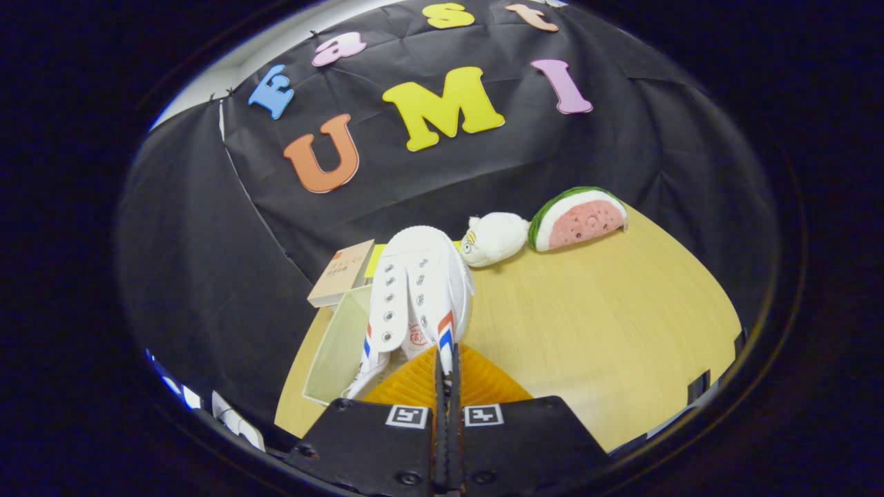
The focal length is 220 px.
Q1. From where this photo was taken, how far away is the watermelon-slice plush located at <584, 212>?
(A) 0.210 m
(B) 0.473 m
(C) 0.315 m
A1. B

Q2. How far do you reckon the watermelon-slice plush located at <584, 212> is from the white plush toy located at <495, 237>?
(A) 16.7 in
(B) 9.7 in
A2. B

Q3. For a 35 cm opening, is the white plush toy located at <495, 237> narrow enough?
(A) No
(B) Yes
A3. B

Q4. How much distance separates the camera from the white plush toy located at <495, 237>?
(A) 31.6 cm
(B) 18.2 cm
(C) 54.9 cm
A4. C

